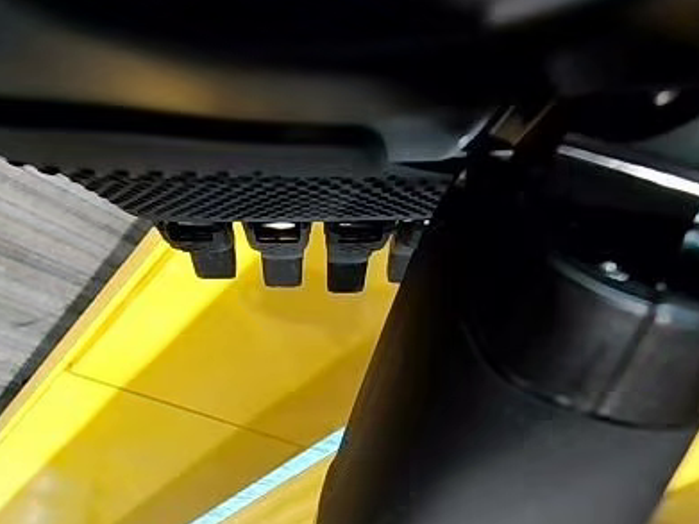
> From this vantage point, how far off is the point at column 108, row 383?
68.4 cm
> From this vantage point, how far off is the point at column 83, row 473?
82.4 cm
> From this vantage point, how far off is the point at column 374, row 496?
7.3 cm
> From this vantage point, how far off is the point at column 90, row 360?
65.2 cm
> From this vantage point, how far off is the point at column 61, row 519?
91.4 cm
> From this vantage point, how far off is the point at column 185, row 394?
72.8 cm
